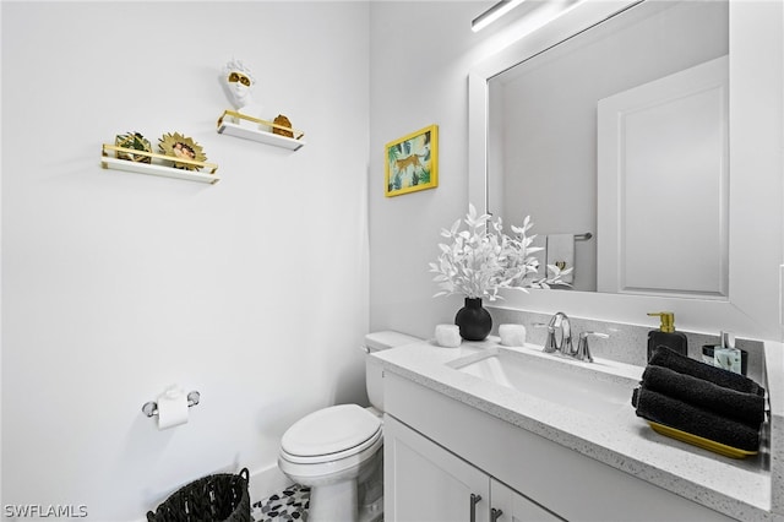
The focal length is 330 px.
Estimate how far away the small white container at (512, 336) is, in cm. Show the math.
Edge pixels: (498, 334), (526, 334)
Real size ≈ 10.1 cm
Size in pixels = 526 − 498 = 28 px
Distance from the camera = focal length × real size ÷ size in pixels = 330 × 10.1 ÷ 28 = 119.0 cm
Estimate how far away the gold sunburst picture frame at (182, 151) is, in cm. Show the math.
Edge pixels: (158, 143), (205, 161)
Real size ≈ 21.7 cm
Size in pixels = √((205 − 158)² + (161 − 143)²) = 50 px
Distance from the camera = focal length × real size ÷ size in pixels = 330 × 21.7 ÷ 50 = 143.2 cm
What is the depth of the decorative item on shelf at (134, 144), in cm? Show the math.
Edge pixels: (115, 144), (151, 144)
Real size ≈ 14.4 cm
Size in pixels = 151 − 115 = 36 px
Distance from the camera = focal length × real size ÷ size in pixels = 330 × 14.4 ÷ 36 = 132.0 cm
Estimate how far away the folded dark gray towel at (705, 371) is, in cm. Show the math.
Edge pixels: (652, 354), (764, 390)
Real size ≈ 22.9 cm
Size in pixels = √((764 − 652)² + (390 − 354)²) = 118 px
Distance from the camera = focal length × real size ÷ size in pixels = 330 × 22.9 ÷ 118 = 64.0 cm
